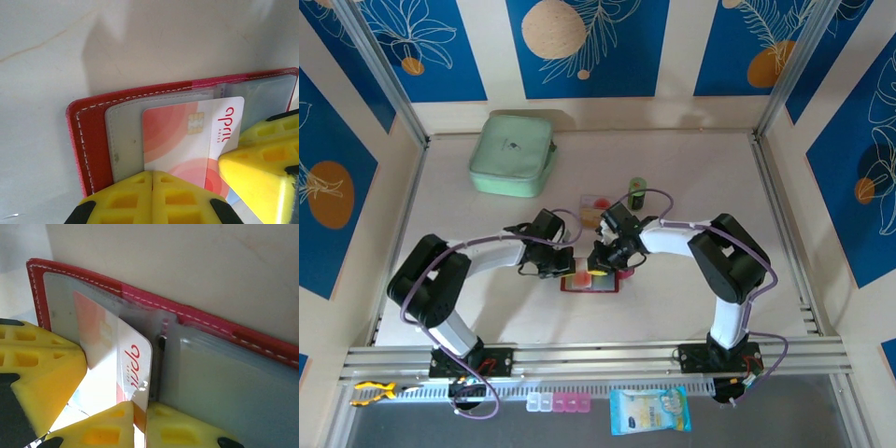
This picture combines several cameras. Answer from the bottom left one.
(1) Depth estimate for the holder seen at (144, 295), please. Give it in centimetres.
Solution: ~7.6 centimetres
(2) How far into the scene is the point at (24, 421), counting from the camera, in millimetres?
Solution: ~91 millimetres
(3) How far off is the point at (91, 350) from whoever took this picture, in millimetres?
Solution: ~107 millimetres
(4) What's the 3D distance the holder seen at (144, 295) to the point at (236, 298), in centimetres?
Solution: ~3.0 centimetres
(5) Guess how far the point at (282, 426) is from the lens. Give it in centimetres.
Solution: ~6.3 centimetres
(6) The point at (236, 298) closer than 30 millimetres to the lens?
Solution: no
